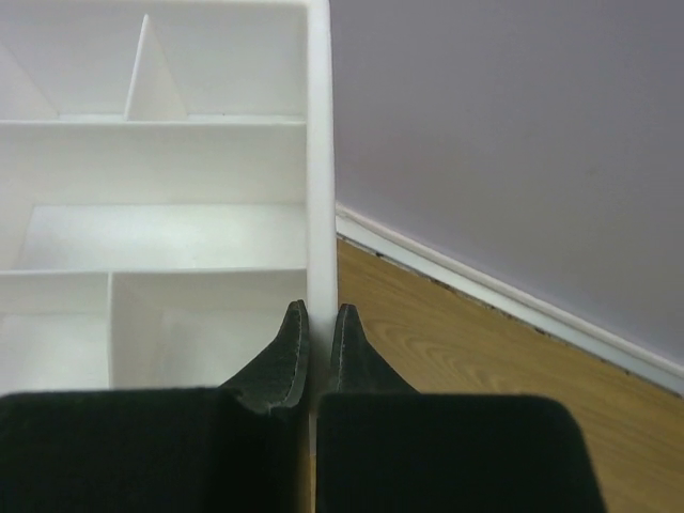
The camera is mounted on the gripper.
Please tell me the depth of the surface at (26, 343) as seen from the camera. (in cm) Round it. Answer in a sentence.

From the viewpoint of this photo, the surface at (26, 343) is 17 cm away.

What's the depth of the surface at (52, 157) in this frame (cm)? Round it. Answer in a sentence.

The surface at (52, 157) is at a depth of 17 cm.

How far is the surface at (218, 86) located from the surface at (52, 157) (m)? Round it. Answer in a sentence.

distance from the surface at (218, 86) to the surface at (52, 157) is roughly 0.08 m

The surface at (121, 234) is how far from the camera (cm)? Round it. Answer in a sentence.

The depth of the surface at (121, 234) is 19 cm.

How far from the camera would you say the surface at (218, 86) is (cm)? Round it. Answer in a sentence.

The estimated depth of the surface at (218, 86) from the camera is 20 cm.

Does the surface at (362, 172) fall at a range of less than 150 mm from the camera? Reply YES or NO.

NO.

